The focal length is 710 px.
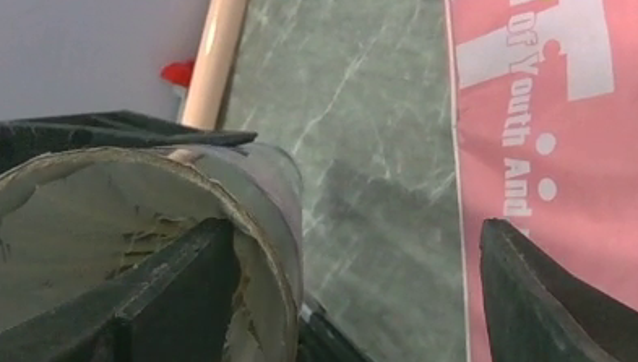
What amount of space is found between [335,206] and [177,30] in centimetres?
27.6

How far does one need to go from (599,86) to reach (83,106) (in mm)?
494

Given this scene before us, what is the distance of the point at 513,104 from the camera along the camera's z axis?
1.269 feet

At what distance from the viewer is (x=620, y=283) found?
1.067ft

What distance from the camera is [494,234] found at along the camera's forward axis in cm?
12.7

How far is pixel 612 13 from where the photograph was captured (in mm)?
342

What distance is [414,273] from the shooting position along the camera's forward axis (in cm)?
46.4

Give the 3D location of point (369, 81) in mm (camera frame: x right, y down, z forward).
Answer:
(38, -73, 516)

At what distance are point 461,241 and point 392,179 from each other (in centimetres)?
9.5

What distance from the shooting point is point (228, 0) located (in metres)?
0.664

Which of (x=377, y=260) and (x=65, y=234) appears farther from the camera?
(x=377, y=260)

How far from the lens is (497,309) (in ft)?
0.399

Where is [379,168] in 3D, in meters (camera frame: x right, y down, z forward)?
(0.044, -0.009, 0.501)

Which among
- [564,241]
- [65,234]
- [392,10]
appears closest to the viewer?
[65,234]

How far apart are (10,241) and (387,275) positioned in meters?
0.356

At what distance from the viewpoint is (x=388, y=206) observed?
0.489m

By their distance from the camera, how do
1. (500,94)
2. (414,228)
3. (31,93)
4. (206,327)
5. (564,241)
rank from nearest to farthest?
(206,327), (564,241), (500,94), (414,228), (31,93)

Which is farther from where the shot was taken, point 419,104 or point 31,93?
point 31,93

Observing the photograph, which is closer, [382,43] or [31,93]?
[382,43]

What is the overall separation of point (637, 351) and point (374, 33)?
45.9cm

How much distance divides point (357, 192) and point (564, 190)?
190 millimetres

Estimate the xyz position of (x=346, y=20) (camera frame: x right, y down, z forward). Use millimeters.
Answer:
(22, -125, 544)

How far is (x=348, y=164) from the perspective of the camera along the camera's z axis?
1.736 feet
